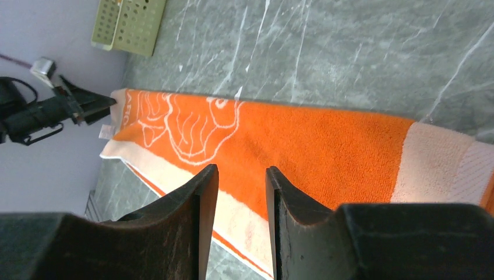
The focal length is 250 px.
My fingers vs the towel seen at x=355, y=157: how far apart, left to right? Give it in millimetres. A rough figure will do. Reply in plain English.
Roughly 88 mm to the right for the towel seen at x=355, y=157.
Tell me the distance from the viewpoint to the towel seen at x=355, y=157. Give it in millimetres. A rough figure will do. Tell me briefly.
Somewhere near 200 mm.
